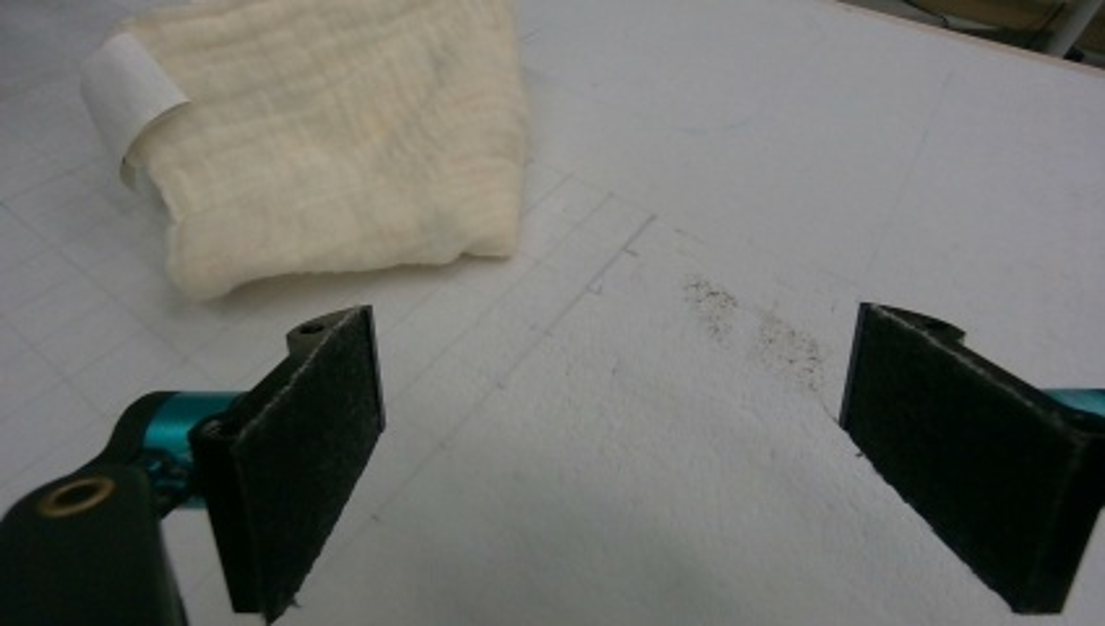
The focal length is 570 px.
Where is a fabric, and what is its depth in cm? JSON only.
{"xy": [334, 163], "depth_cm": 20.1}
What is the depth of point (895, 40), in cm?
33.2
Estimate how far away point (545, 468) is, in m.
0.146
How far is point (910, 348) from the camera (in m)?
0.081
